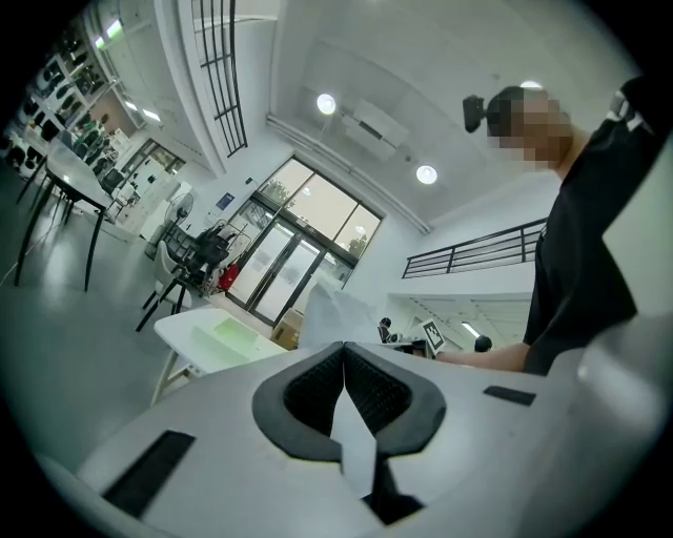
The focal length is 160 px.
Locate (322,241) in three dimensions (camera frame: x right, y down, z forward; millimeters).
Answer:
(-477, -696, 4174)

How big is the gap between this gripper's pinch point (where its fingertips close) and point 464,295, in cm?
302.6

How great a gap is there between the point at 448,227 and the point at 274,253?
4641mm

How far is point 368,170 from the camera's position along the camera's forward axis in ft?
14.217

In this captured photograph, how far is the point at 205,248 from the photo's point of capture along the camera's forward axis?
6.966ft

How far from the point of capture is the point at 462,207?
337.7cm

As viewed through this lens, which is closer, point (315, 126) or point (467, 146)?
point (467, 146)

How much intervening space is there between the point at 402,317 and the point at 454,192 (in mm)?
3813

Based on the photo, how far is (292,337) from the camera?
2871mm

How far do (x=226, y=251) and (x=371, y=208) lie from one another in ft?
13.490

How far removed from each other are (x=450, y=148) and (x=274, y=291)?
5.508 metres

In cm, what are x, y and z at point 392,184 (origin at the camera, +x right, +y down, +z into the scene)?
(156.4, -247.9, 431.6)

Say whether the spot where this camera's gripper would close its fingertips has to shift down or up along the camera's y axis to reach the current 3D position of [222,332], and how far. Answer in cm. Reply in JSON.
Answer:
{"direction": "down", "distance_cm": 22.8}

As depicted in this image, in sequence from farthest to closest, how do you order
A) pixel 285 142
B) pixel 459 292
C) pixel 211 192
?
1. pixel 285 142
2. pixel 211 192
3. pixel 459 292

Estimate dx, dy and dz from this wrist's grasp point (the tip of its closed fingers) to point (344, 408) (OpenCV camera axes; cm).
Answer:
(1.2, 63.5, 51.6)

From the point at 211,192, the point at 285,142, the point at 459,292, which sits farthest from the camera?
the point at 285,142

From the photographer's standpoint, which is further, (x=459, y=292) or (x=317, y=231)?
(x=317, y=231)

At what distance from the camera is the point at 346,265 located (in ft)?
14.219

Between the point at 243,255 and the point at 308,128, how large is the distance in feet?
14.243

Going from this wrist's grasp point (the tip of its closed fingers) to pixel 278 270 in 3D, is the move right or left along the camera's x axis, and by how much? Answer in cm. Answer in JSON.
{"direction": "left", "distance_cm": 154.3}

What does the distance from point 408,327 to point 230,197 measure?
19.630ft

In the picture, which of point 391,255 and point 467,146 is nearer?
point 467,146

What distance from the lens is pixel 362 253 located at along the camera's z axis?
4513 millimetres

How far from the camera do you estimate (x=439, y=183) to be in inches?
144.08

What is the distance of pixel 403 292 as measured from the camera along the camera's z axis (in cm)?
377.4

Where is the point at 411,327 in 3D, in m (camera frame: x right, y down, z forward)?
(2.126, 1.796, 4.353)

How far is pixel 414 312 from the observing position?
14.611 ft
